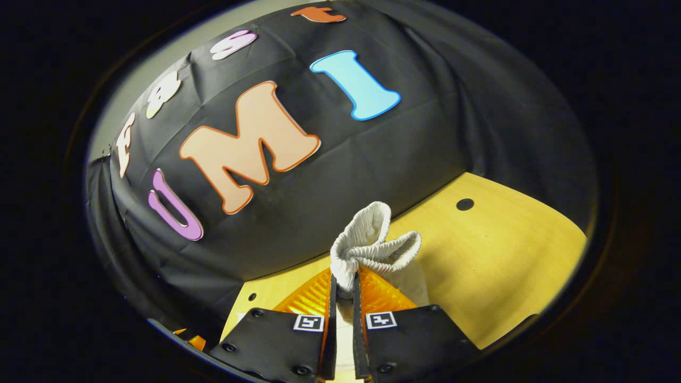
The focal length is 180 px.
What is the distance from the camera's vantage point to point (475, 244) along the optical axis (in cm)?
29.5

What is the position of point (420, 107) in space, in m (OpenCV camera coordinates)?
(0.253, -0.325, 0.443)

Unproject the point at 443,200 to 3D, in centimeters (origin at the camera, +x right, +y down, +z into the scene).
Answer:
(36.1, 1.8, 52.8)

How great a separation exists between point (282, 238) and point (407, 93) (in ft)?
2.221

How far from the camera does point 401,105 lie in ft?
1.422

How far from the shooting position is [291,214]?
50.6 centimetres

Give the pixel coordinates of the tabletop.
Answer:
[465,204]

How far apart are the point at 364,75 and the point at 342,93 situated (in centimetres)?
10.8

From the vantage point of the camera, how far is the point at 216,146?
365mm

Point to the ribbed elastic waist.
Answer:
[372, 244]

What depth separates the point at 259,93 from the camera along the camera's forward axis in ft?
1.161

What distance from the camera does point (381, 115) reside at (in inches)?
17.17

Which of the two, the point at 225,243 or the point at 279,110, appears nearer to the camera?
the point at 279,110

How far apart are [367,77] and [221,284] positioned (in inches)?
42.45

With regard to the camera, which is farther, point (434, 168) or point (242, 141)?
point (434, 168)

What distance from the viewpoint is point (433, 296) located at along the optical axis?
0.254 meters

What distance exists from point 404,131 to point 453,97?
0.313 metres

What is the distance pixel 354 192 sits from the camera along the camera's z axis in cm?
52.2
